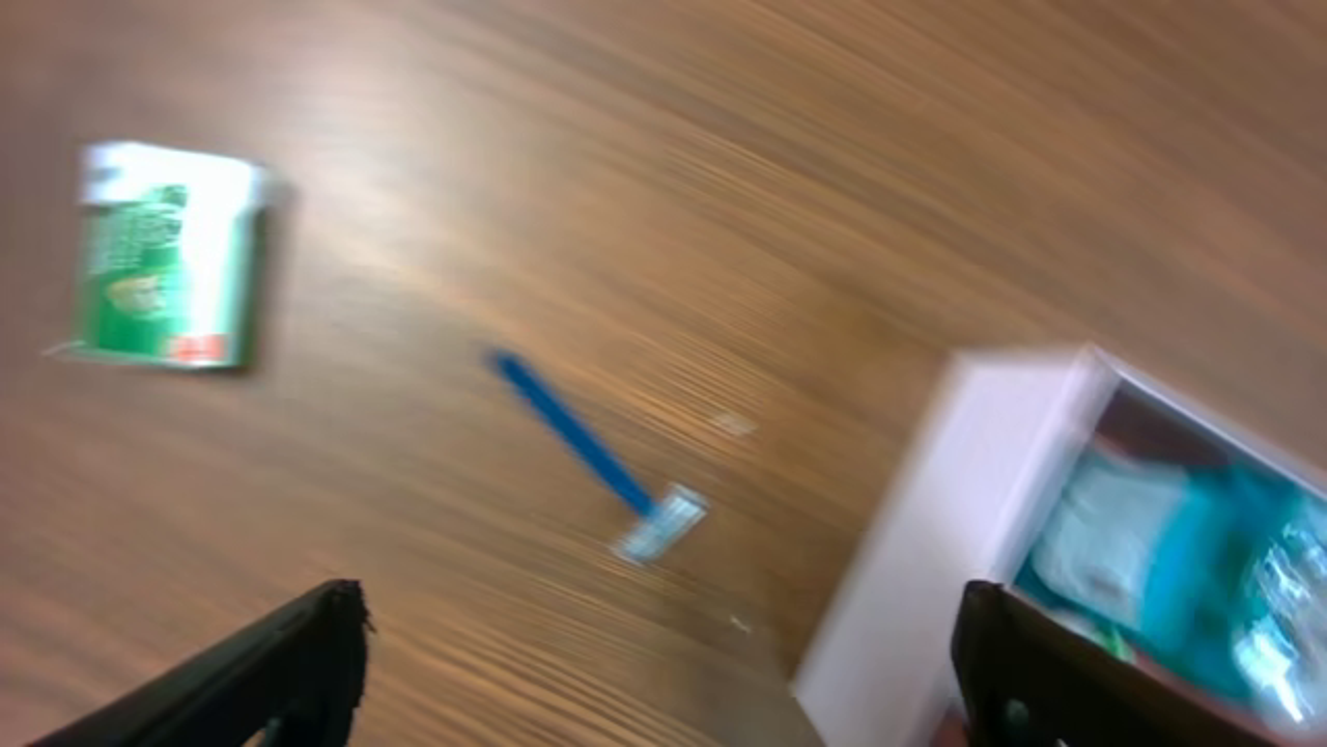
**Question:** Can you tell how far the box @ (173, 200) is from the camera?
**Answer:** Around 27.4 cm

